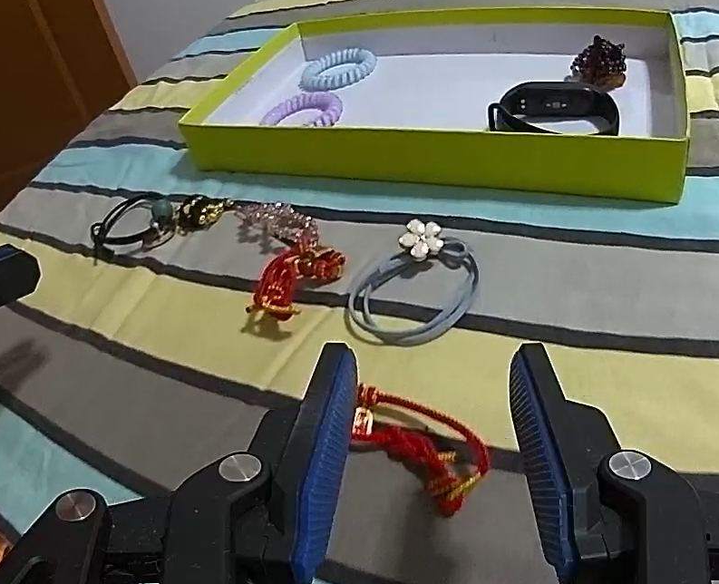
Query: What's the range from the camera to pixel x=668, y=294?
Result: It's about 18.9cm away.
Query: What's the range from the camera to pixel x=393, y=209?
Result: It's about 26.4cm away.
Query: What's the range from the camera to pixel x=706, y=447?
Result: It's about 14.6cm away.
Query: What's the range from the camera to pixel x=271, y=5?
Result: It's about 56.0cm away.
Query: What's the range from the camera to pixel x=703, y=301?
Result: It's about 18.0cm away.
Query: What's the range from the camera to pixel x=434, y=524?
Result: It's about 15.8cm away.
